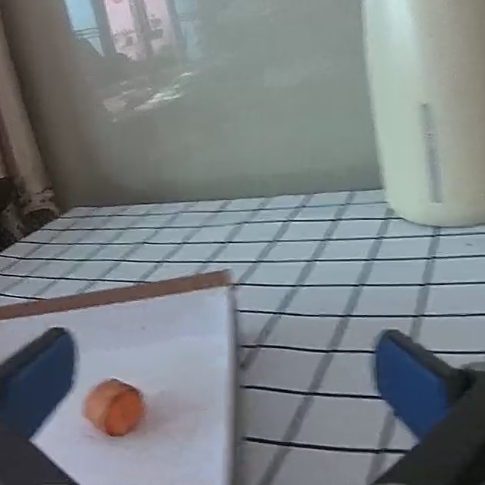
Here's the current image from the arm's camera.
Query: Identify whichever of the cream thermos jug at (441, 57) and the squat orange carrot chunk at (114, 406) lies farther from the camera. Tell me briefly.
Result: The cream thermos jug is the farther one.
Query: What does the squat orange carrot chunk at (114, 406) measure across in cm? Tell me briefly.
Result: That'd be about 3.1 centimeters.
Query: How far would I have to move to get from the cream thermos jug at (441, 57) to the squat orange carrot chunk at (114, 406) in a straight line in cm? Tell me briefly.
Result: Around 33.4 centimeters.
